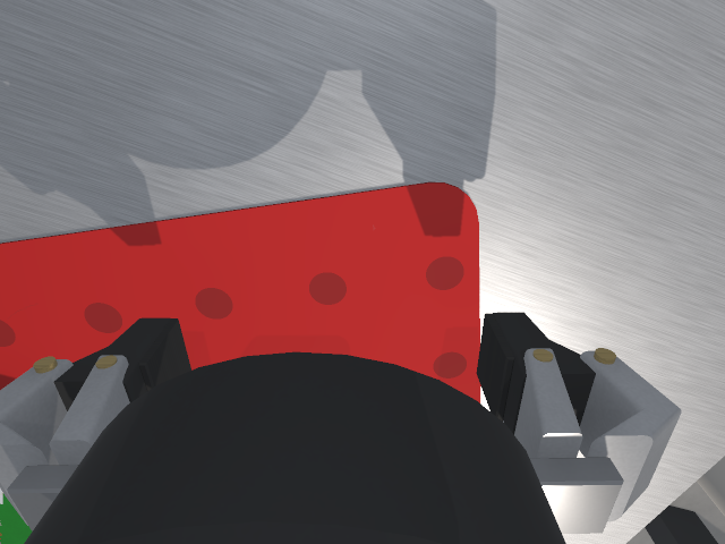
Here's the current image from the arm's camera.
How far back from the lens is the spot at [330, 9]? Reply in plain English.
Looks like 0.118 m.
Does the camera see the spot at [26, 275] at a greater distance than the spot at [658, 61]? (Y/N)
Y
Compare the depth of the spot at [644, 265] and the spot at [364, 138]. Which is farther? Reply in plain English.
the spot at [644, 265]
